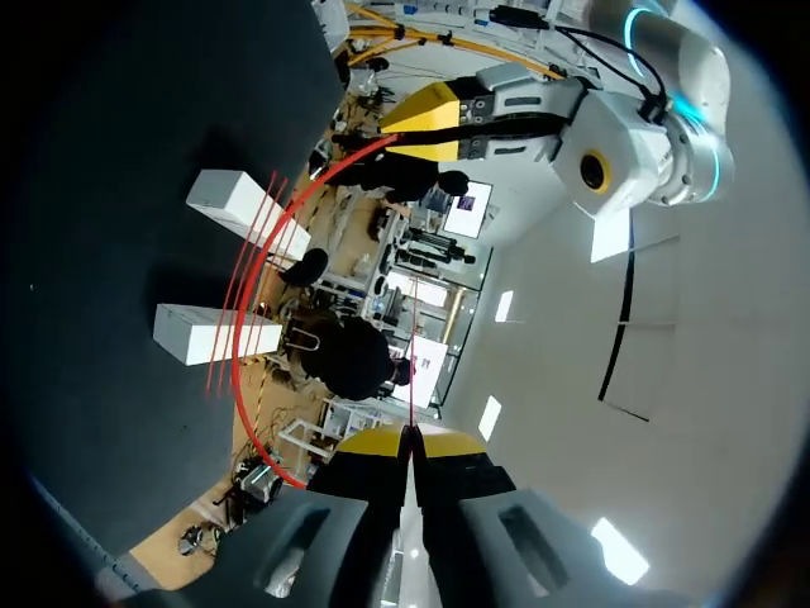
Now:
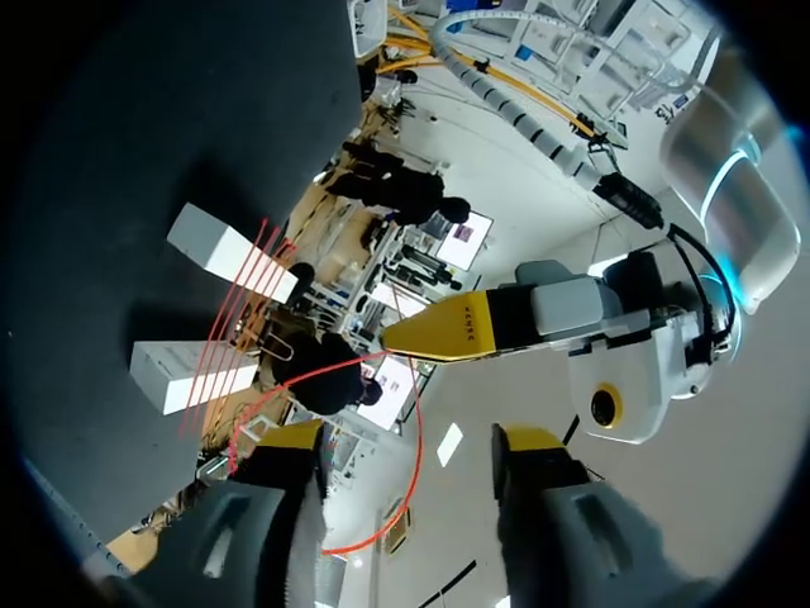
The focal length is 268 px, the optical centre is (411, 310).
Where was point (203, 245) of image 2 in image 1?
[221, 192]
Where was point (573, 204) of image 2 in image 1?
hidden
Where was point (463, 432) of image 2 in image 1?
[501, 402]
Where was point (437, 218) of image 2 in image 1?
[437, 193]
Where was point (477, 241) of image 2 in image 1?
[481, 208]
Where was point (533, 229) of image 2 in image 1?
[534, 190]
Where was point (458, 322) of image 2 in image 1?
[426, 97]
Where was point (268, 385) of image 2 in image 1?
[300, 380]
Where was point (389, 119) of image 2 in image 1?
[371, 109]
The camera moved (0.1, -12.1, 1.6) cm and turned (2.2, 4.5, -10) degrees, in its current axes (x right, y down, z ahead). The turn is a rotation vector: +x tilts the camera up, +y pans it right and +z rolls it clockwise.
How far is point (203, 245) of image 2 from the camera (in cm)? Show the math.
Match in image 1: (221, 192)
Lens distortion: too large to triangulate
Depth ≈ 24.8 cm
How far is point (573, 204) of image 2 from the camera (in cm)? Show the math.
Match in image 1: hidden, so can't triangulate
Depth ≈ 243.7 cm
